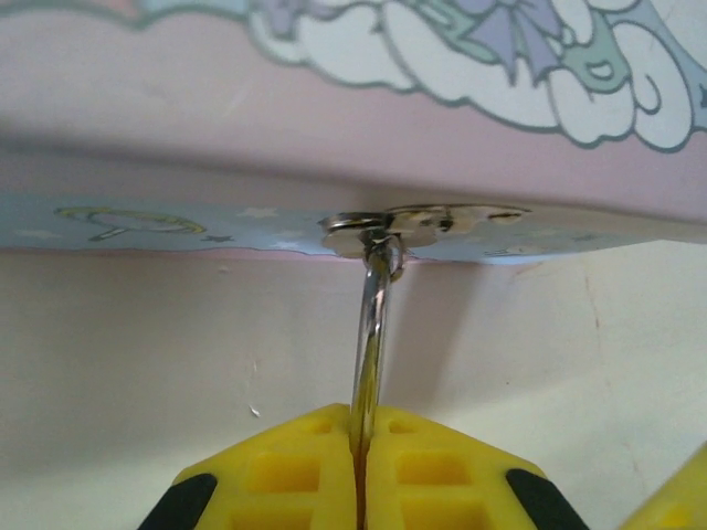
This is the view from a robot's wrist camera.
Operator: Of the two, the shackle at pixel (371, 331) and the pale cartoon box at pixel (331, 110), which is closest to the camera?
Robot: pale cartoon box
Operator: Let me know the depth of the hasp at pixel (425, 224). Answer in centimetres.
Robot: 7.2
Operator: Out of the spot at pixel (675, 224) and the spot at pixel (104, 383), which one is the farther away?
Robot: spot at pixel (104, 383)
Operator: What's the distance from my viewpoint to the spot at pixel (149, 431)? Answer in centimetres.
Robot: 9.6
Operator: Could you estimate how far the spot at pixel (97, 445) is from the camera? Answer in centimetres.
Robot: 9.2
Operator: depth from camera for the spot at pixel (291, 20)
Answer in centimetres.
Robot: 4.3
